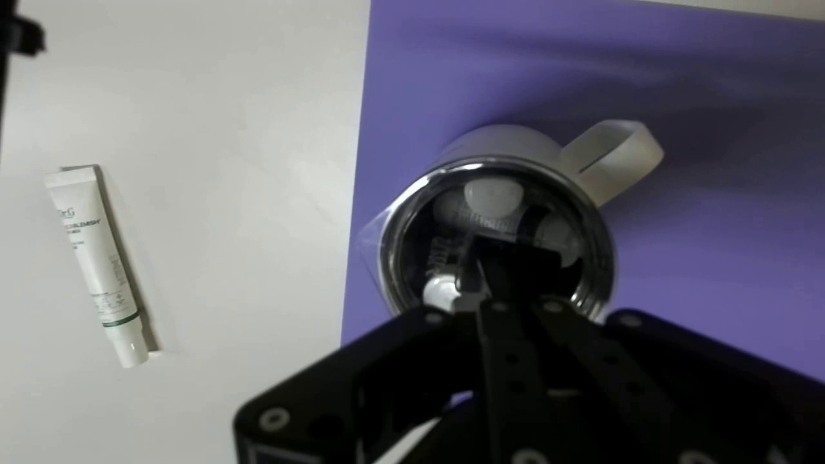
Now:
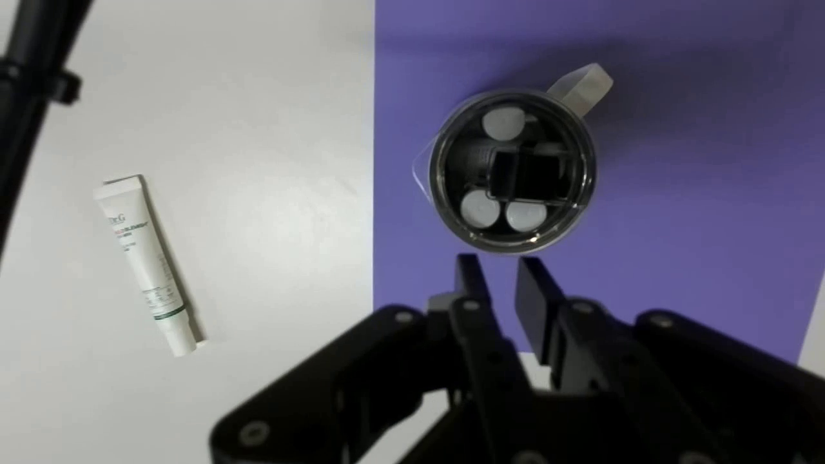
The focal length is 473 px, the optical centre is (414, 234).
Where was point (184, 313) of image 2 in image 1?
[137, 321]
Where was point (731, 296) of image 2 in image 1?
hidden
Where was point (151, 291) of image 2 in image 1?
[100, 296]
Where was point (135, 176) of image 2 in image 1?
[91, 166]
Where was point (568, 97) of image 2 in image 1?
[590, 172]
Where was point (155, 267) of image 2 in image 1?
[106, 269]
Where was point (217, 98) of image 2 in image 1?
[181, 90]
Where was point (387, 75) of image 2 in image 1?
[380, 87]
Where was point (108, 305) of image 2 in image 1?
[64, 297]
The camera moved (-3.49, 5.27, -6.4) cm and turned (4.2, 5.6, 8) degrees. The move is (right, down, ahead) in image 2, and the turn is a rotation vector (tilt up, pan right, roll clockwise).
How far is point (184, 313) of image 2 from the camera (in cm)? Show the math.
In image 1: (137, 321)
Lens distortion: small
Corrected for the turn = (137, 321) rotated by (-4.2, -5.6, -8) degrees = (84, 409)
Shift in x = 84 - 184 = -100 px
Pixels from centre = 84 - 414 = -330 px
Depth = (focal length * move right - pixels from centre * move ahead) / shift = (473 * (-3.49) - (-330) * (-6.4)) / (-100) = (-1650.77 - 2112) / (-100) = -3762.77 / (-100) = 37.6 cm
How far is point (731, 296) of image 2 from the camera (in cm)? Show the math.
In image 1: hidden, so can't triangulate
Estimated depth ≈ 35.3 cm
